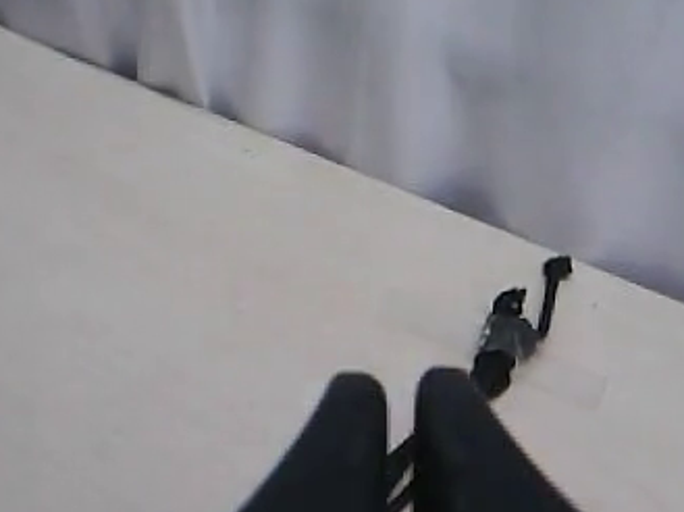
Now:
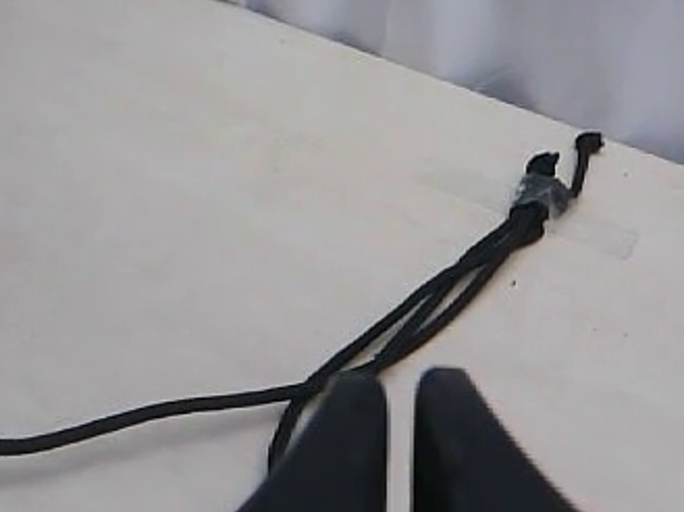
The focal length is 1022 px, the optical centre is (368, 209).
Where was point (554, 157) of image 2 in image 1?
[520, 293]
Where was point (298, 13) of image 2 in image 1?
[261, 117]
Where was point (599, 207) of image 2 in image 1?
[568, 346]
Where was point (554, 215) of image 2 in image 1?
[520, 360]
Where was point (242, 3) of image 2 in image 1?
[204, 104]
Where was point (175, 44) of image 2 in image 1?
[134, 157]
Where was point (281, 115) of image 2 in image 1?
[243, 241]
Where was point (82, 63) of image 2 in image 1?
[36, 184]
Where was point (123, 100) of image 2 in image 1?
[79, 229]
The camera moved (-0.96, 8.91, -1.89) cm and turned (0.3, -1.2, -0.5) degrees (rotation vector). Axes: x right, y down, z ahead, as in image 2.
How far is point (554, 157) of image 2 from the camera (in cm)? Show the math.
Match in image 1: (520, 293)
Lens distortion: small
Without the rotation = (520, 293) rotated by (-0.3, 1.2, 0.5) degrees = (541, 300)
Shift in y = 300 - 157 = 143 px
Pixels from centre = 300 - 209 = 91 px
Depth = (focal length × move down - pixels from centre × move ahead) / shift = (1022 × 8.91 - 91 × (-1.89)) / 143 = (9106.02 - (-171.99)) / 143 = 9278.01 / 143 = 64.9 cm
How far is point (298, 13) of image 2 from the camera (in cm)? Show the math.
Match in image 1: (261, 117)
Lens distortion: small
Without the rotation = (261, 117) rotated by (-0.3, 1.2, 0.5) degrees = (283, 122)
Shift in y = 122 - 13 = 109 px
Pixels from centre = 122 - 209 = -87 px
Depth = (focal length × move down - pixels from centre × move ahead) / shift = (1022 × 8.91 - (-87) × (-1.89)) / 109 = (9106.02 - 164.43) / 109 = 8941.59 / 109 = 82.0 cm
